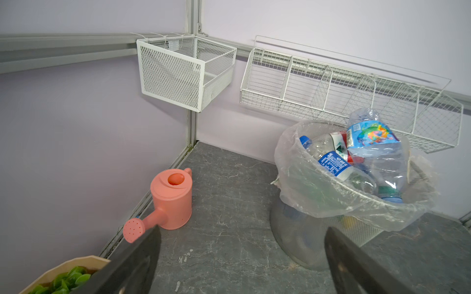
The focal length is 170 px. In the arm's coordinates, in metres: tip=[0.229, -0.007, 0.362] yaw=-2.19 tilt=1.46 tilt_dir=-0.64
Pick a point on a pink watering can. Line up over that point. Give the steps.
Pink watering can: at (170, 186)
Where the gripper would land: below the picture
Gap right in the picture ≈ -0.119 m
Gap up in the picture ≈ 0.227 m
Picture right, in the arm's axes = (cos(yaw), sin(yaw)) = (cos(-2.19), sin(-2.19)) = (-0.580, -0.814)
Picture up, in the arm's axes = (-sin(yaw), cos(yaw)) = (0.814, -0.580)
Move = gap right * picture right + gap up * picture up = -0.119 * (-0.580, -0.814) + 0.227 * (0.814, -0.580) = (0.254, -0.035) m
New position = tip + move = (0.229, -0.007) + (0.254, -0.035) = (0.483, -0.042) m
Length of the move = sqrt(0.254^2 + (-0.035)^2) = 0.256 m
Already lined up (within 0.02 m)? 0.256 >= 0.02, so no
